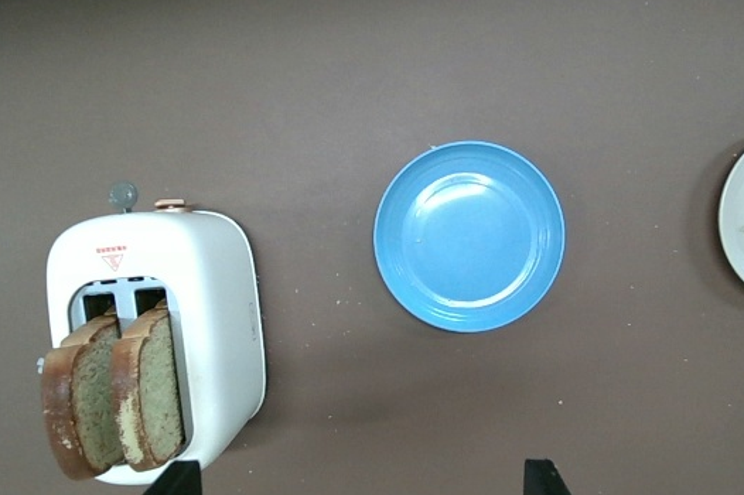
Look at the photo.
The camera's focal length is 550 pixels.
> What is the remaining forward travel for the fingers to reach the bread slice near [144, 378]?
0.210 m
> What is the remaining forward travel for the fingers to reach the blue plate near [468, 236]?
0.428 m
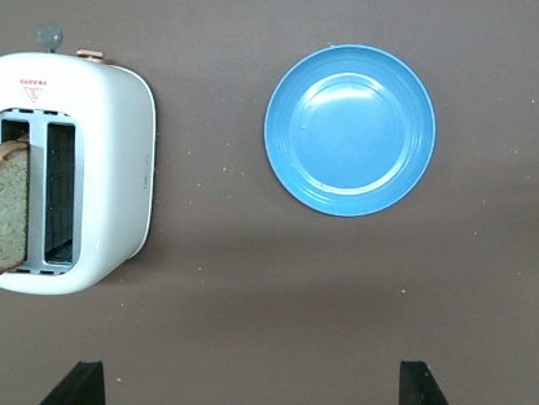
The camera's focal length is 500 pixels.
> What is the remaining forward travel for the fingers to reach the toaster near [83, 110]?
0.288 m
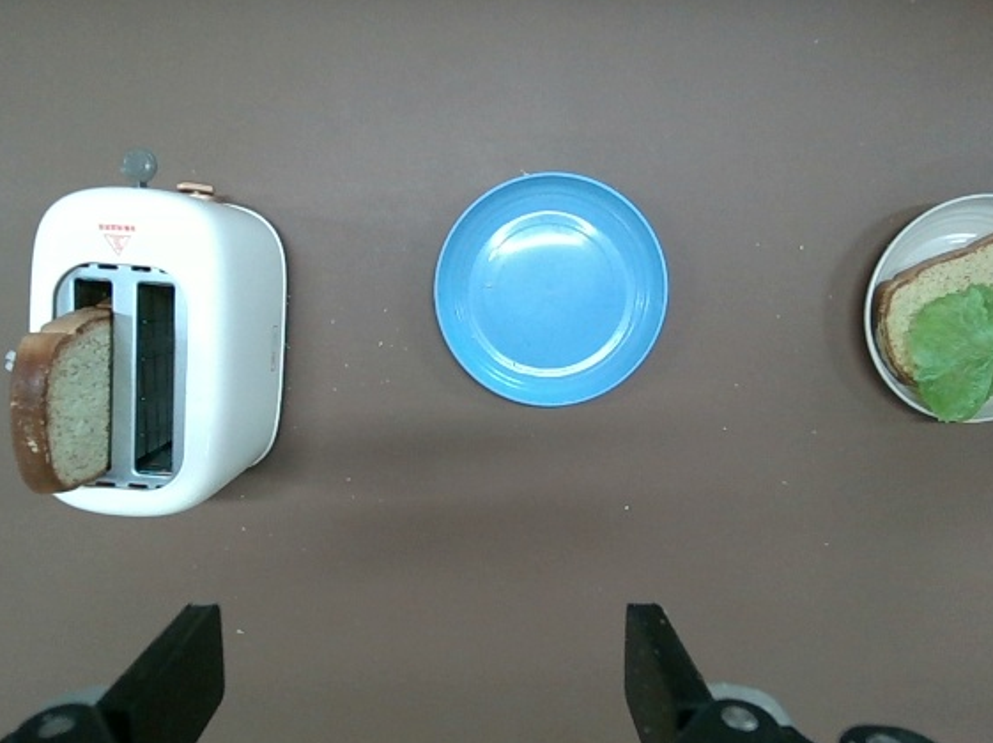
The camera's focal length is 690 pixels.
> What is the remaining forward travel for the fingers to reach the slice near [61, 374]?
0.234 m
